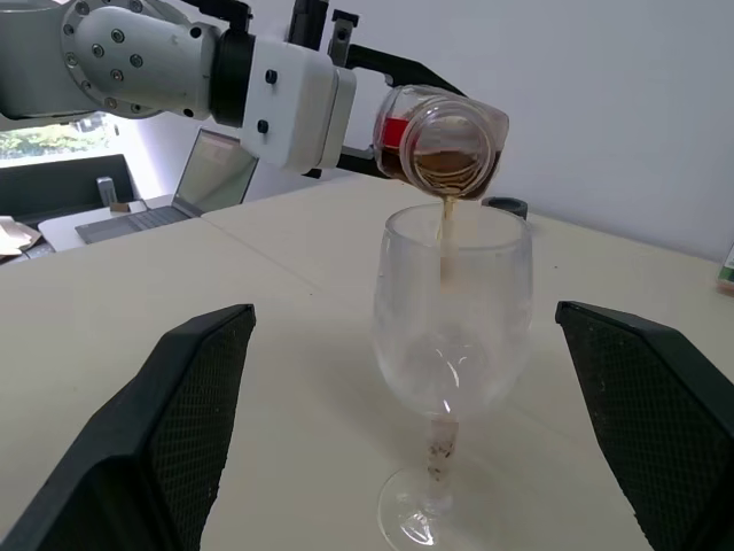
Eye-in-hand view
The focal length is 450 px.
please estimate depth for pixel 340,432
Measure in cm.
30.8 cm.
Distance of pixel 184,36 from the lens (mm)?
205 mm.
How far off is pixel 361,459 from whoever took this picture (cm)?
28.8 cm.
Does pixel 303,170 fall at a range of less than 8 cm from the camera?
No.
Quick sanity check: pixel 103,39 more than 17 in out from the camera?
No.
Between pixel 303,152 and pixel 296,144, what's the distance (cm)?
0.5 cm.
